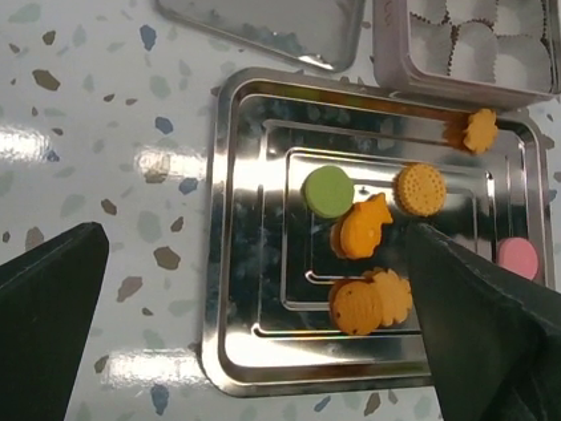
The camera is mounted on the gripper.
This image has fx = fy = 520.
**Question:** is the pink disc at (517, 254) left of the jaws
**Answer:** No

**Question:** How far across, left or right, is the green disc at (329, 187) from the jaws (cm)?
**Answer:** Right: 4.9 centimeters

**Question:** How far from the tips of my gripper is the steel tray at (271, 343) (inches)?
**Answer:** Approx. 11.4 inches

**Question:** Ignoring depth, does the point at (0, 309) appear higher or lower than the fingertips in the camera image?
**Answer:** Lower

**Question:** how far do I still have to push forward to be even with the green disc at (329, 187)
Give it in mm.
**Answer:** Approx. 185 millimeters

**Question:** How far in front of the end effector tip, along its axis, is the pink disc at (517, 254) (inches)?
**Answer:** Approx. 6.8 inches

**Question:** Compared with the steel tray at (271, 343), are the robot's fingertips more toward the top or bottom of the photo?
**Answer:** Top

